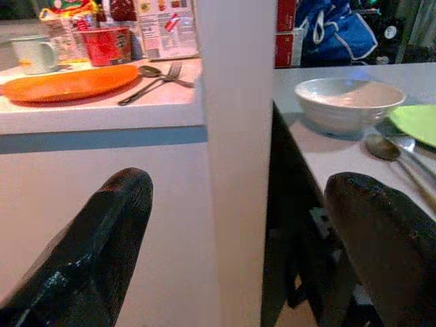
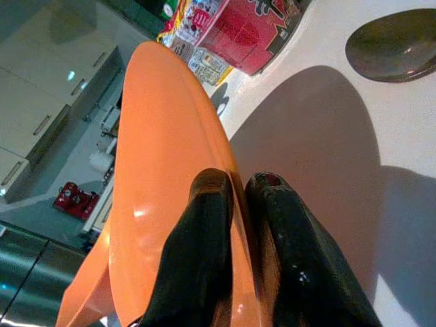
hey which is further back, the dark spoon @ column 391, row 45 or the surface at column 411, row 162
dark spoon @ column 391, row 45
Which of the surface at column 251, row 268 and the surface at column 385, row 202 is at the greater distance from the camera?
surface at column 385, row 202
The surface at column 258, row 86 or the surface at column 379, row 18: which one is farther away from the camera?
surface at column 258, row 86
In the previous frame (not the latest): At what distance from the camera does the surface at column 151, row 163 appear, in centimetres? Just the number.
46.3
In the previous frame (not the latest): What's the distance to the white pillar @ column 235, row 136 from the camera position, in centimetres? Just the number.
41.2
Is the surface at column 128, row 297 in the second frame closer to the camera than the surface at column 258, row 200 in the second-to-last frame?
yes
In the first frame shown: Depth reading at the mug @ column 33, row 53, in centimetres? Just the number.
64.8
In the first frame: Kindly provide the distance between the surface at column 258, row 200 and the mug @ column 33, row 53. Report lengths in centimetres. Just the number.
61.7
